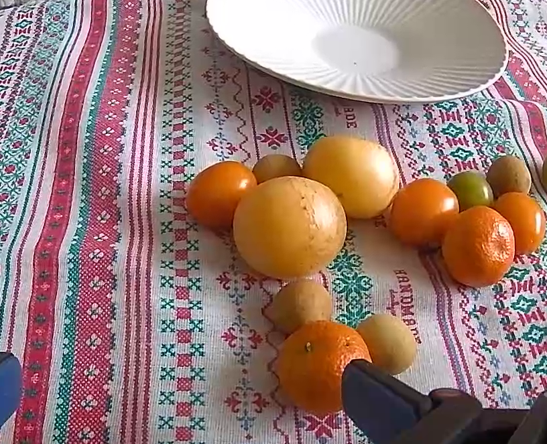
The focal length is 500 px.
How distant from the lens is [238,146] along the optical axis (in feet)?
0.954

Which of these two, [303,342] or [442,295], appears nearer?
[303,342]

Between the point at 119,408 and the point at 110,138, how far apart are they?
15.8 cm

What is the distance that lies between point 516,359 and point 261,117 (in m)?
0.203

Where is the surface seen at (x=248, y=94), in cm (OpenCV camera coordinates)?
(-1.5, -8.2, 31.4)

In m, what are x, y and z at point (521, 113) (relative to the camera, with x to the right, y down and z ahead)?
(0.173, -0.074, 0.309)

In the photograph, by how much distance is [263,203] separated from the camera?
214mm

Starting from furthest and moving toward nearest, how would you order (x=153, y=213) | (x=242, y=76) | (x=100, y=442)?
1. (x=242, y=76)
2. (x=153, y=213)
3. (x=100, y=442)

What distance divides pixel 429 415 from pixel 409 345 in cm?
12.1

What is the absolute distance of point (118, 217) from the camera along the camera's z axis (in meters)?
0.252

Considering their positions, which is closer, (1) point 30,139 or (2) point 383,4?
(1) point 30,139

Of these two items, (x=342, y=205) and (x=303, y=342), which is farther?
(x=342, y=205)

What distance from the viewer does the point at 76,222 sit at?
25.2 centimetres

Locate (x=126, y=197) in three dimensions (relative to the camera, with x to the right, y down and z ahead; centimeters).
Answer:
(-7.7, -1.3, 25.4)

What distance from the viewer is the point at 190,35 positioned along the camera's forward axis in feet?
1.150

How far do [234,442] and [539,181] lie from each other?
244 millimetres

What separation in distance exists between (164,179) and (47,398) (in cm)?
13.2

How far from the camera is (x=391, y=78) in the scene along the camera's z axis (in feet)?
1.061

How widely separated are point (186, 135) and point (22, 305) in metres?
0.134

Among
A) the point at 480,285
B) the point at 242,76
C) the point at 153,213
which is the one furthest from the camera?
the point at 242,76

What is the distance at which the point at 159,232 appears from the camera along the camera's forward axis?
24.6 centimetres

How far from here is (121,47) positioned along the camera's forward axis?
35.2cm

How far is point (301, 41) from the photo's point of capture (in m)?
0.351
